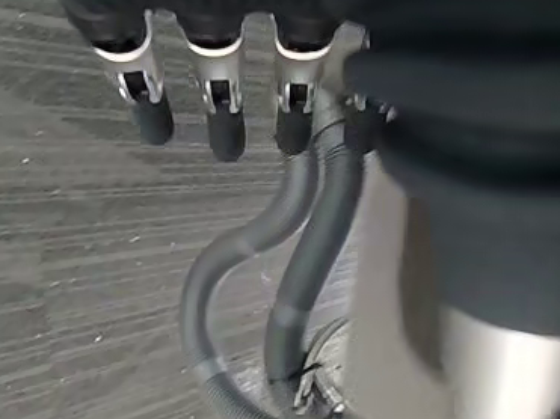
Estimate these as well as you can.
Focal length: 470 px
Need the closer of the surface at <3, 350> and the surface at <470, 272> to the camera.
surface at <470, 272>
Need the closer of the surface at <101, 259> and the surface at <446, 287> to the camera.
surface at <446, 287>
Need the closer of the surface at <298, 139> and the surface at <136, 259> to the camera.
surface at <298, 139>
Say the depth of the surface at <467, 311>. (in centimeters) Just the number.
7.2
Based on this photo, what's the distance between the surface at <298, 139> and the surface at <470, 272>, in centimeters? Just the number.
10.9
